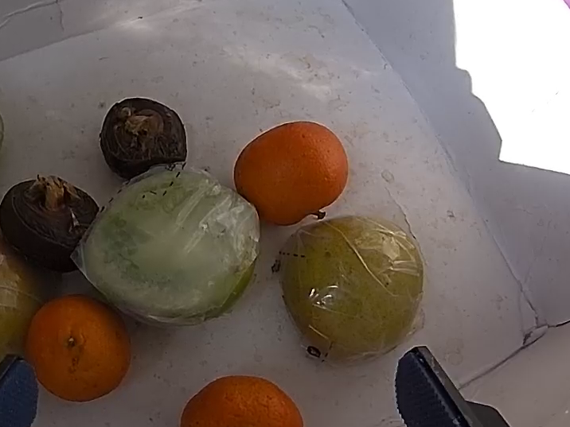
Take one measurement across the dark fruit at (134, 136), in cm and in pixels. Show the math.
Real size ~ 3.5 cm
Opposite edges: (101, 146), (181, 123)
Size in the image = sqrt((181 - 101)**2 + (146 - 123)**2) = 83 px
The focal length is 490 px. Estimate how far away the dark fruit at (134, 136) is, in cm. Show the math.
Depth = focal length * real size / size in the image = 490 * 3.5 / 83 = 20.7 cm
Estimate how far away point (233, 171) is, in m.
0.219
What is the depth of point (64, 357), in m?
0.151
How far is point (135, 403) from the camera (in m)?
0.176
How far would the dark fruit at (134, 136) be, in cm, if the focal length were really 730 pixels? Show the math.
Depth = focal length * real size / size in the image = 730 * 3.5 / 83 = 30.8 cm
